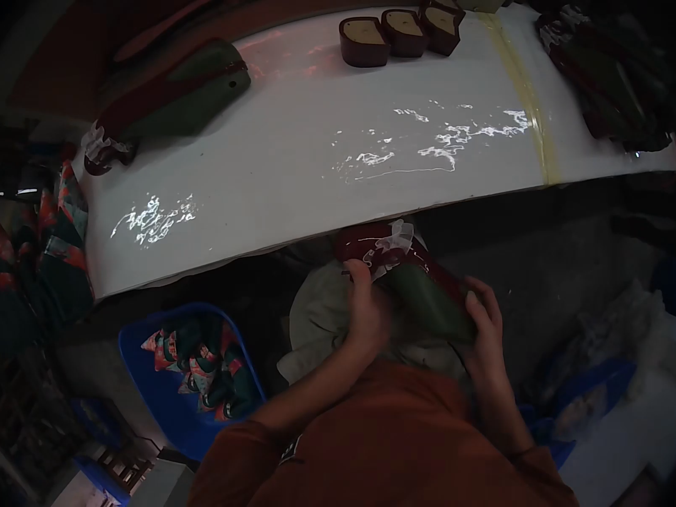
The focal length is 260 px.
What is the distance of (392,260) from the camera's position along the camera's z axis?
0.940 feet

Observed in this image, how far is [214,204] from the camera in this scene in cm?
27.1

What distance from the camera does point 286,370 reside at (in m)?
0.421

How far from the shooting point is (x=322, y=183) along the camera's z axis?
0.860ft

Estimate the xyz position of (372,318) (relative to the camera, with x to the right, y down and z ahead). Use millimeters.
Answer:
(41, 77, 303)

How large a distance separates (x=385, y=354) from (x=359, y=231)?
0.246 metres

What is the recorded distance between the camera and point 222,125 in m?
0.253

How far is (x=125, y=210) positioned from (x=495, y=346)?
55.3cm

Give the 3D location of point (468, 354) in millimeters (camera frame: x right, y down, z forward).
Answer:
(185, 140, 313)

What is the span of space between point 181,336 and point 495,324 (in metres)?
0.785

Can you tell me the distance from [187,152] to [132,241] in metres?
0.153

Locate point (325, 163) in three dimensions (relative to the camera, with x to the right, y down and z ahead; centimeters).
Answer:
(-1.3, -9.4, 25.8)

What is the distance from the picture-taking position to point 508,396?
0.270 metres

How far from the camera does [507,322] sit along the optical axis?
1.015m

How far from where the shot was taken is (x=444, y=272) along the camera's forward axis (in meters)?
0.336

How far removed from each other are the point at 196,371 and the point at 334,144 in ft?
2.405

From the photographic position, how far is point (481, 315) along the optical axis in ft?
0.973
